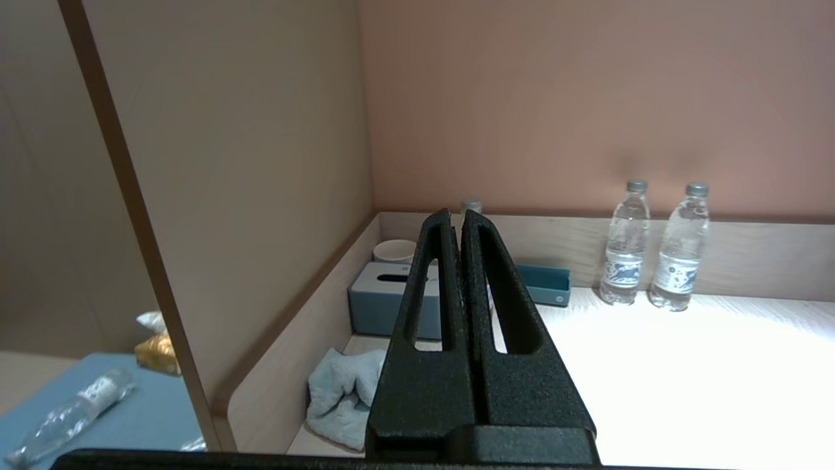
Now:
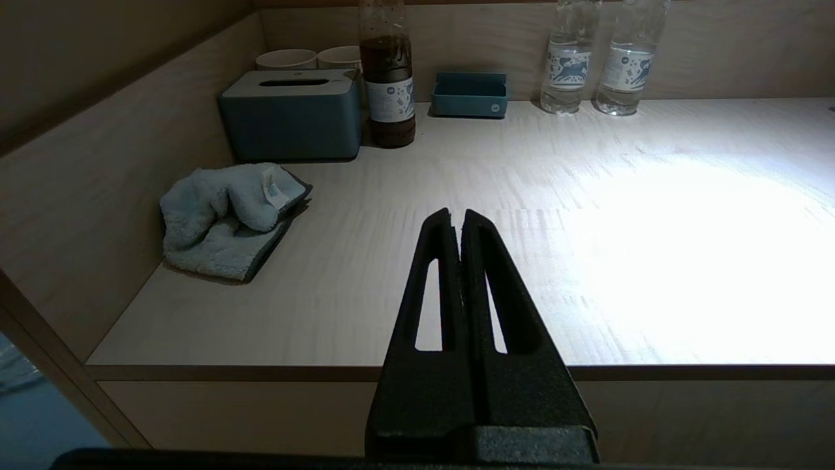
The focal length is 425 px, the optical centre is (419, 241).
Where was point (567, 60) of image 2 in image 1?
[621, 266]
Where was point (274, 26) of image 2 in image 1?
[389, 223]
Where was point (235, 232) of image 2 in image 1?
[355, 406]
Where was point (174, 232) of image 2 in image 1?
[316, 405]
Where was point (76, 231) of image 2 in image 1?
[267, 412]
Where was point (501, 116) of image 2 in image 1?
[564, 305]
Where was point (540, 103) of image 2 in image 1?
[599, 291]
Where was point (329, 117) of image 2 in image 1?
[427, 310]
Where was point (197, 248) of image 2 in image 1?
[330, 418]
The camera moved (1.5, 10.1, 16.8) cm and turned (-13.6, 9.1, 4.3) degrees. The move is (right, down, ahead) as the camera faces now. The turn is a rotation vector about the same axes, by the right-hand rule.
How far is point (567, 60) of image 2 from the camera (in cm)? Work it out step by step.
Match in image 1: (621, 266)
Lens distortion: small
Corrected for the turn = (621, 266) rotated by (13.6, -9.1, -4.3) degrees = (544, 153)
Parallax in y = 153 - 60 = 93 px
Pixels from centre = 153 - 241 = -88 px
Depth = (focal length × move down - pixels from centre × move ahead) / parallax = (425 × 10.1 - (-88) × 16.8) / 93 = (4292.5 - (-1478.4)) / 93 = 5770.9 / 93 = 62.1 cm
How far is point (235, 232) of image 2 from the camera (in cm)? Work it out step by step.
Match in image 1: (355, 406)
Lens distortion: small
Corrected for the turn = (355, 406) rotated by (13.6, -9.1, -4.3) degrees = (298, 308)
Parallax in y = 308 - 232 = 76 px
Pixels from centre = 308 - 241 = 67 px
Depth = (focal length × move down - pixels from centre × move ahead) / parallax = (425 × 10.1 - 67 × 16.8) / 76 = (4292.5 - 1125.6) / 76 = 3166.9 / 76 = 41.7 cm
